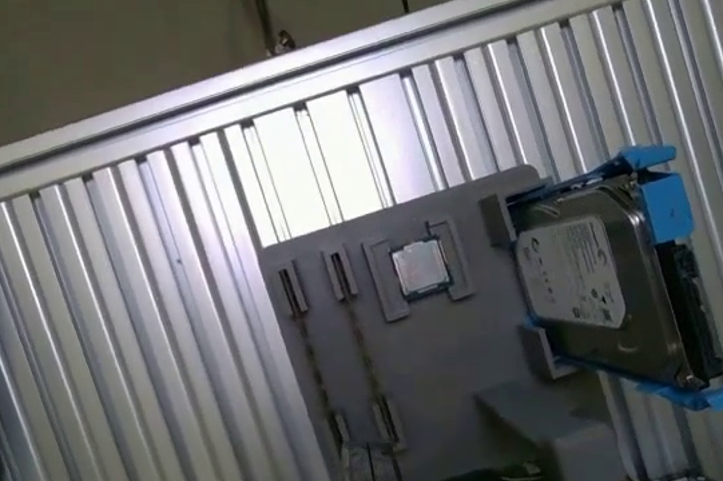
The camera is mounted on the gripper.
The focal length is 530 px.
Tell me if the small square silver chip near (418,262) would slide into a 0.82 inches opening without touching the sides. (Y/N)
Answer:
N.
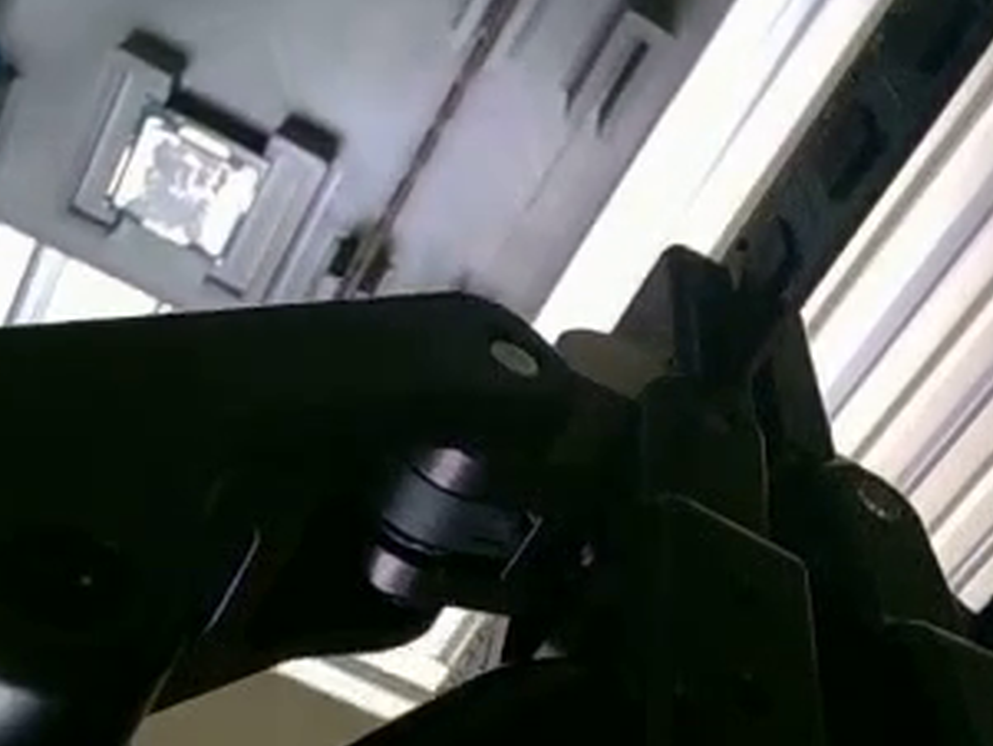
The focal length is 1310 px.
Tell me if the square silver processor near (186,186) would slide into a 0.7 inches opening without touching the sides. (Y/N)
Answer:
N.
